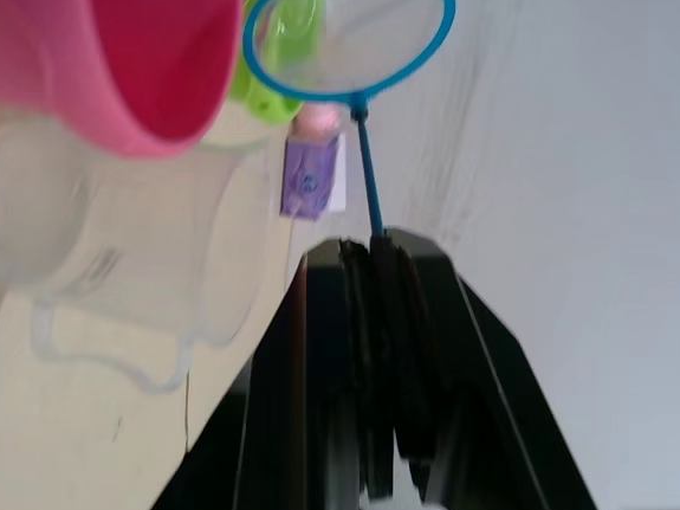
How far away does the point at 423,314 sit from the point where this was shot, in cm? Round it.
7 cm.
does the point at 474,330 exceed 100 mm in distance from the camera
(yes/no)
No.
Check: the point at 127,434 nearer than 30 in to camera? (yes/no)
Yes.
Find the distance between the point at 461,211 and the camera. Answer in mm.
698 mm.
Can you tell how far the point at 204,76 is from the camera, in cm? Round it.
16 cm.
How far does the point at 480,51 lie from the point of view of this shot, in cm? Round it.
63 cm.
